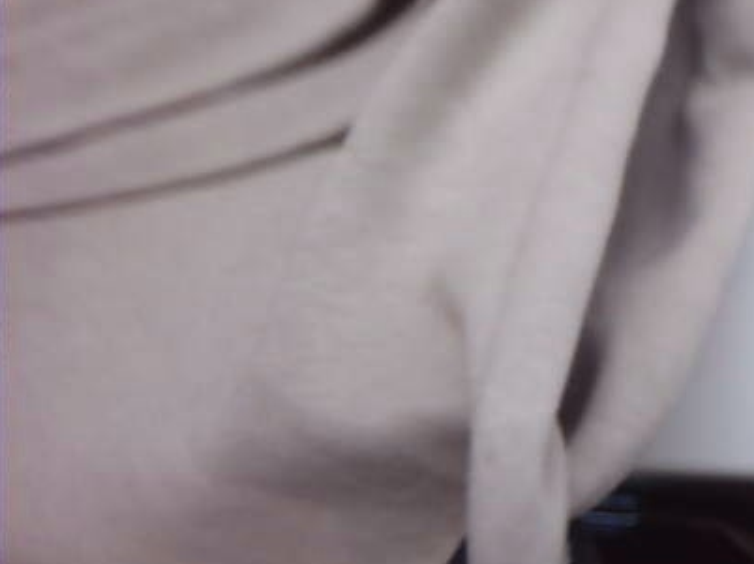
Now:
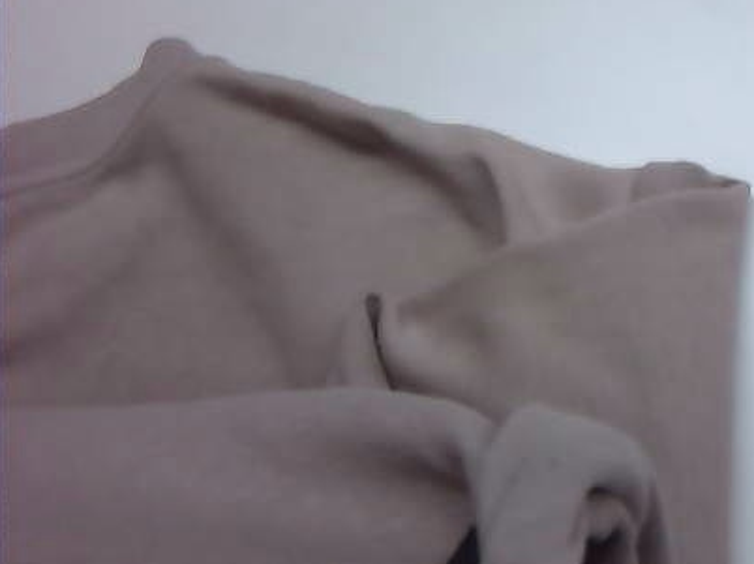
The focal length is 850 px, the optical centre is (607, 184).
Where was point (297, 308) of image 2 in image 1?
out of view
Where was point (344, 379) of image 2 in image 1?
out of view
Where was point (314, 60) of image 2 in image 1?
out of view
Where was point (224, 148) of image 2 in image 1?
out of view
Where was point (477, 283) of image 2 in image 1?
out of view
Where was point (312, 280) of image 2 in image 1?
out of view
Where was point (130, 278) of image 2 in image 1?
out of view
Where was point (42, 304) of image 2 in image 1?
out of view
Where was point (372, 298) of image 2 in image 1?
out of view
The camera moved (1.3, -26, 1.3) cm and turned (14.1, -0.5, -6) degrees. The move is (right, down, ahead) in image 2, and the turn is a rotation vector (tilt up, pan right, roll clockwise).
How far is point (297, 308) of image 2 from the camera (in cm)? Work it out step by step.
Match in image 1: out of view, so can't triangulate
Depth ≈ 26.1 cm
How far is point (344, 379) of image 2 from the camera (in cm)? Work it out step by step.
Match in image 1: out of view, so can't triangulate
Depth ≈ 23.9 cm
